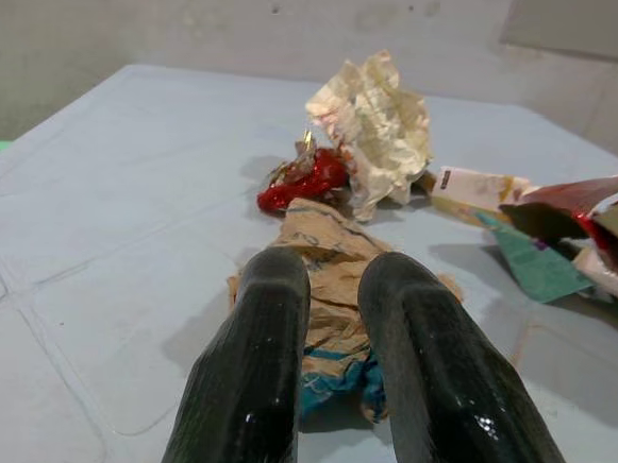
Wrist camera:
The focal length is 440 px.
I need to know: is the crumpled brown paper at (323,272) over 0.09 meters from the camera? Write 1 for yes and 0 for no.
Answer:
1
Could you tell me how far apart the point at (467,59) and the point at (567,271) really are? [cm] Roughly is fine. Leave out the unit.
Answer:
72
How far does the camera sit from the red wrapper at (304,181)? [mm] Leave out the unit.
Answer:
316
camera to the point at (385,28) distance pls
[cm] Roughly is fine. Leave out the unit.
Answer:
84
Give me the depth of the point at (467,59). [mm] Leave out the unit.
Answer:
863
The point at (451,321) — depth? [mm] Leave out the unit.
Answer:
70
